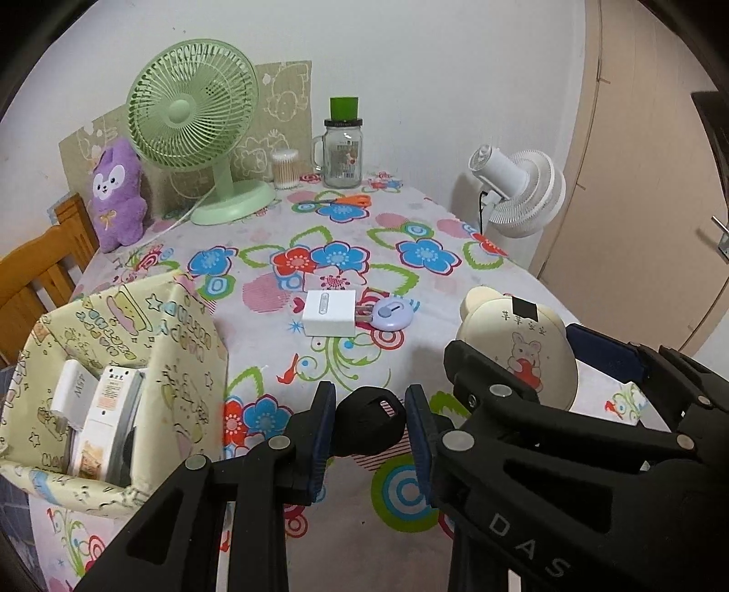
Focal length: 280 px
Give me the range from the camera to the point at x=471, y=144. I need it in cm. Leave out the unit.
68.6
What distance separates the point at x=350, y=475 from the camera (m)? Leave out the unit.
0.167
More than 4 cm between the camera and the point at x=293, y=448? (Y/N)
Y.
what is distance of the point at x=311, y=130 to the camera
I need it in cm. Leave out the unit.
51.2
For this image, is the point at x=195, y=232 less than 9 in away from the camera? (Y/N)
N.
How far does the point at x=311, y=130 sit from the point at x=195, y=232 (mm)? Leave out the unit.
342
